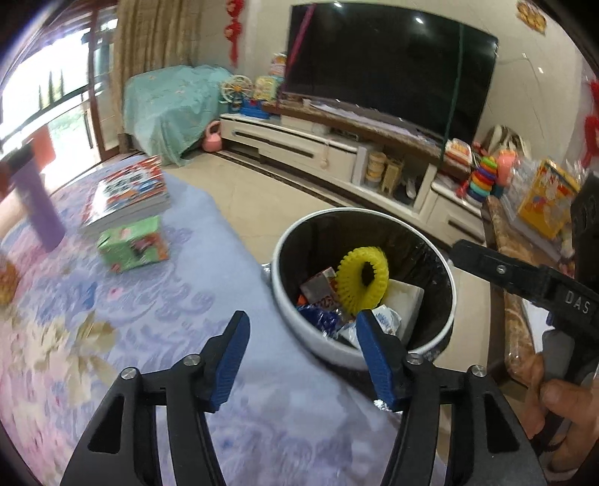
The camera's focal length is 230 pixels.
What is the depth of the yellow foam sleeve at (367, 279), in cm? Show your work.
Actual span ≈ 6.3 cm
Edges: (337, 283), (388, 278)
Apparent span = √((388 - 337)² + (283 - 278)²) = 51 px
Distance from the camera = focal length × actual span / apparent span = 230 × 6.3 / 51 = 28.4 cm
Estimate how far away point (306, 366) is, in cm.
16.8
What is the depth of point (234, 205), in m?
1.129
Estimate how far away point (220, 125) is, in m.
1.466
